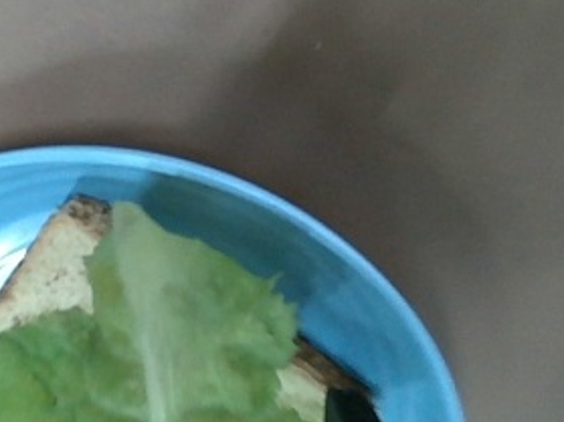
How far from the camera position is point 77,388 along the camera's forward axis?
201 millimetres

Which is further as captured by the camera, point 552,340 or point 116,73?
point 552,340

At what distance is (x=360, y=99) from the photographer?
0.680 feet

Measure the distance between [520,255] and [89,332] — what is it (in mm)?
118

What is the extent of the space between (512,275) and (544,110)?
50 millimetres

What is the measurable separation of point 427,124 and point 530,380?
0.09m

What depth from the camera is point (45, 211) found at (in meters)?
0.21

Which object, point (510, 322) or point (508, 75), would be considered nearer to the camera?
point (508, 75)

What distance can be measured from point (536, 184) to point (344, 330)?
65 millimetres

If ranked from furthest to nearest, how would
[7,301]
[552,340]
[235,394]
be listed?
[552,340] → [7,301] → [235,394]

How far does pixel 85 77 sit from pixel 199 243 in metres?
0.06

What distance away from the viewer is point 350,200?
22.2cm

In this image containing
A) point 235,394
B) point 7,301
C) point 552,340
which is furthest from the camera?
point 552,340

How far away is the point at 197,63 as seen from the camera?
0.20m

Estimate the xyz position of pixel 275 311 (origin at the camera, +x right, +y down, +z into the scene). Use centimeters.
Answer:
(-0.2, 2.4, 19.8)

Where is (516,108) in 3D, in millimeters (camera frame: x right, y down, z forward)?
(58, -27, 207)

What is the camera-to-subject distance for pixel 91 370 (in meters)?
0.20

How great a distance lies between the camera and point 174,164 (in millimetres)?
196

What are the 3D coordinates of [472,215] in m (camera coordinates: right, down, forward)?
(0.050, 0.000, 0.223)

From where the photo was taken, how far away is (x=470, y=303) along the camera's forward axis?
23.7 cm

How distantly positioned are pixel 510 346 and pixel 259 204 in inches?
3.53

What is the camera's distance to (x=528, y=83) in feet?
0.67
